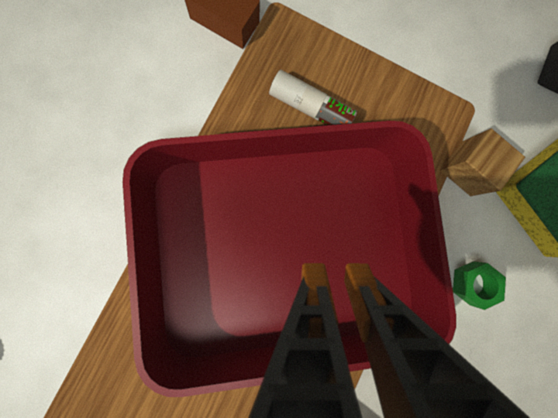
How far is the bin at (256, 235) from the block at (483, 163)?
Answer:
About 7.1 in.
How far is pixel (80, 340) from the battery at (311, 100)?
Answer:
About 10.0 in.
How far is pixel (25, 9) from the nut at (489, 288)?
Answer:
About 17.4 in.
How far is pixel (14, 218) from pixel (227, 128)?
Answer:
About 7.0 in.
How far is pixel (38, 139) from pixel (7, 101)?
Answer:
About 1.6 in.
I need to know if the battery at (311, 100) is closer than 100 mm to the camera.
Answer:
No
